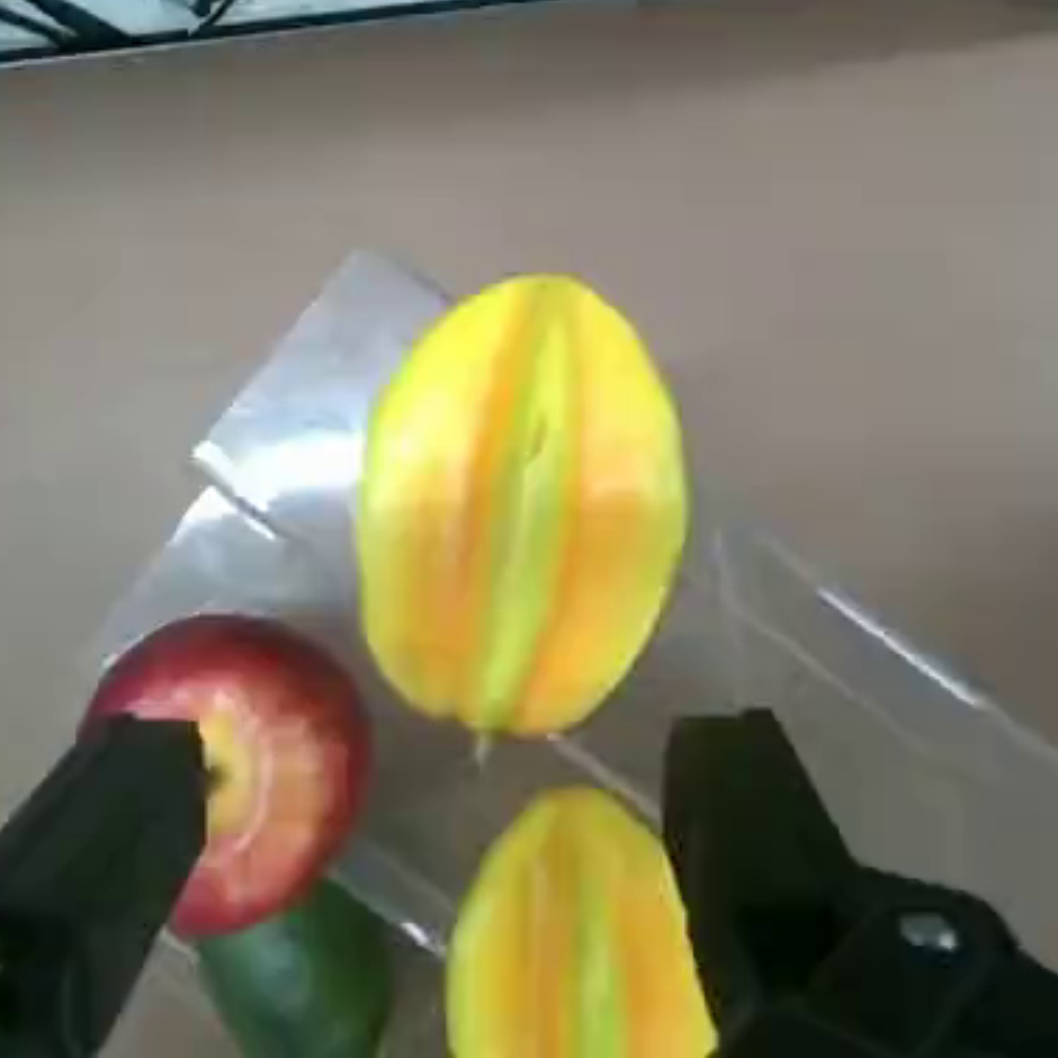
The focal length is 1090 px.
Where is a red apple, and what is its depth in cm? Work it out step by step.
Position in the image: (273, 708)
Opposite edges: (187, 621), (300, 893)
Size in the image = √((300 − 187)² + (893 − 621)²) = 295 px
Real size ≈ 7.4 cm
Depth = focal length × real size ÷ size in the image = 1090 × 7.4 ÷ 295 = 27.3 cm
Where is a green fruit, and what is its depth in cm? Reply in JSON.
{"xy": [298, 980], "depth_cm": 33.3}
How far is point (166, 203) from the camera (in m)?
0.435
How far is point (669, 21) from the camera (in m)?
0.459
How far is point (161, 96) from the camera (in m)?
0.439
